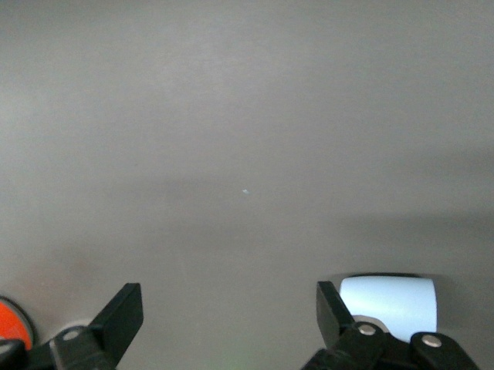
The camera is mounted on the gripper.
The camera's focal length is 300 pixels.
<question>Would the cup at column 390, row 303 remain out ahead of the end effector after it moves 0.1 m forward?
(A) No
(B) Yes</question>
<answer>B</answer>
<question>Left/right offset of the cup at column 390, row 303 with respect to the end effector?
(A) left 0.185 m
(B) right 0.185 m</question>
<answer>B</answer>
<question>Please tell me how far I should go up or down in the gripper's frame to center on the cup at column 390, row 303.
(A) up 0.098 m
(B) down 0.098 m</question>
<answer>B</answer>
